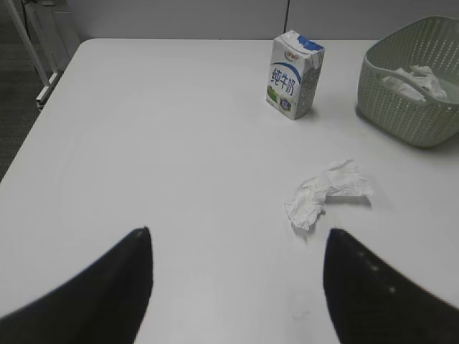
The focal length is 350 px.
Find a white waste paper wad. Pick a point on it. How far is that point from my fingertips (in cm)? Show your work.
Where the fingertips would meet: pixel (238, 256), depth ~ 12.0 cm
White waste paper wad: pixel (343, 179), depth ~ 43.2 cm
Ahead = object depth - fingertip depth = 43.2 - 12.0 = 31.2 cm
Right of the fingertips ~ 13.4 cm
Down from the fingertips ~ -1.1 cm
Total distance = sqrt(ahead**2 + right**2 + down**2) = sqrt(31.2**2 + 13.4**2 + (-1.1)**2) = 34.0 cm
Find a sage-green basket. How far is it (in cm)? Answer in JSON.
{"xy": [427, 42], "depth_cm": 56.6}
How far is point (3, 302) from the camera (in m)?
0.35
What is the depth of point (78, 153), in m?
0.49
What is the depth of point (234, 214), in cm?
41.9
